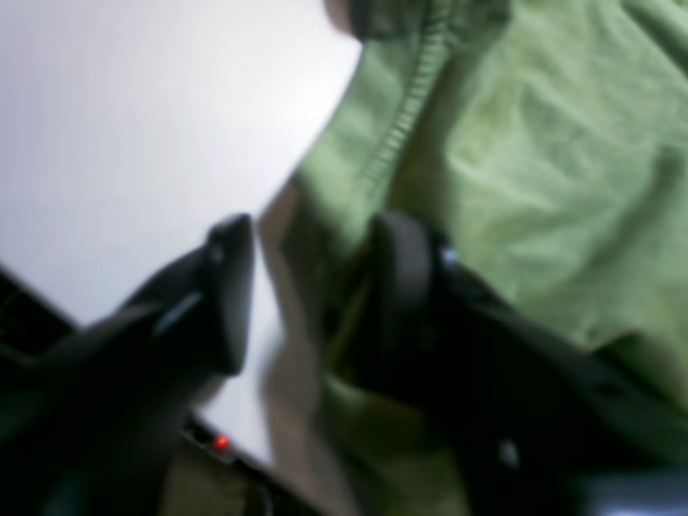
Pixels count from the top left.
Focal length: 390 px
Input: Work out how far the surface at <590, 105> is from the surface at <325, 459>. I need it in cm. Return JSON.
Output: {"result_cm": 15.6}
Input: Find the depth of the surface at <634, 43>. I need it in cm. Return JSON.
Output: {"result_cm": 16.6}
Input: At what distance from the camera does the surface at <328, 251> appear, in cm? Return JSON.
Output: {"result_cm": 12.0}
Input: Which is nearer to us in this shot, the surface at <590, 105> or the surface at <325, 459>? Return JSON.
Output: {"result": "surface at <325, 459>"}
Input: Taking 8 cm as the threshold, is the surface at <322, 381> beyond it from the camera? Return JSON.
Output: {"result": true}
